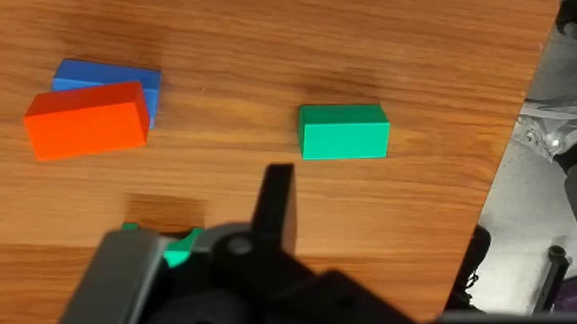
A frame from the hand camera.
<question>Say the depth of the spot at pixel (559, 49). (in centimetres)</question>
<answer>116.8cm</answer>
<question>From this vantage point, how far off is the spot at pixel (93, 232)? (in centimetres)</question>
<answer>46.2cm</answer>
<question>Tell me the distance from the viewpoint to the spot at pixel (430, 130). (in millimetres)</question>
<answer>438mm</answer>
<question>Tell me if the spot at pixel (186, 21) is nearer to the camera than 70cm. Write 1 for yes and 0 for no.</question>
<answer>1</answer>
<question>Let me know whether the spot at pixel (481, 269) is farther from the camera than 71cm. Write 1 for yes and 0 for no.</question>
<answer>1</answer>
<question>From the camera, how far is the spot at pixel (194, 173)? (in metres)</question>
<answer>0.442m</answer>
